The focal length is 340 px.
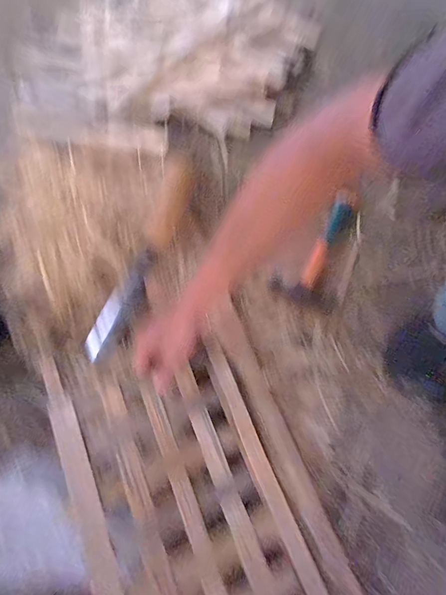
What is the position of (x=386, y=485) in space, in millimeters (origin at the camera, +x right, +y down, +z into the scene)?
(228, 261, 466)

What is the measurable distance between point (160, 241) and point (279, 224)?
0.199 meters

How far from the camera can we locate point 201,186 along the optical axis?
1.882 ft

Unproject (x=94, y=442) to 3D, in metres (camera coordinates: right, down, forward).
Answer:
(-0.159, 0.179, 0.414)

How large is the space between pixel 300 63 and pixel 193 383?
24.96 inches

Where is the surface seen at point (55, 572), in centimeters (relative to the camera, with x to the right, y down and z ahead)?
(-20.4, 33.5, 40.9)

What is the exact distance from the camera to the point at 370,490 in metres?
0.462

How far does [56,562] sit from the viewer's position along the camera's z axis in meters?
0.415

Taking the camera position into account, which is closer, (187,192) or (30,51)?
(187,192)

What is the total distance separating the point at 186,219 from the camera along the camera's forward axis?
53.2 cm

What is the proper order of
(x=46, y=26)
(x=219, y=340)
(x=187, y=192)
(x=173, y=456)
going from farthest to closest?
(x=46, y=26)
(x=187, y=192)
(x=219, y=340)
(x=173, y=456)

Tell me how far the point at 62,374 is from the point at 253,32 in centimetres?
73.3

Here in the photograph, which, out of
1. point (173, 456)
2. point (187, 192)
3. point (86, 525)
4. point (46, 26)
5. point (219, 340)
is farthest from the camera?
point (46, 26)

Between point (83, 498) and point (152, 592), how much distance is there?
120 millimetres

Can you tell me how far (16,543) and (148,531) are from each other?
0.173 m

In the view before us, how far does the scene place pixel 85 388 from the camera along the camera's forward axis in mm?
465

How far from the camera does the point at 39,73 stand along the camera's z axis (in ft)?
2.310

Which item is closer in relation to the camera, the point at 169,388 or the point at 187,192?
the point at 169,388

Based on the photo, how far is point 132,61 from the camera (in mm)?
683

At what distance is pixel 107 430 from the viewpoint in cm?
42.2

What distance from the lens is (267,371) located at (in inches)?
19.34

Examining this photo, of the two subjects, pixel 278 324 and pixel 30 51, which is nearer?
pixel 278 324

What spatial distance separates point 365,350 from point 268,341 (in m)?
0.153
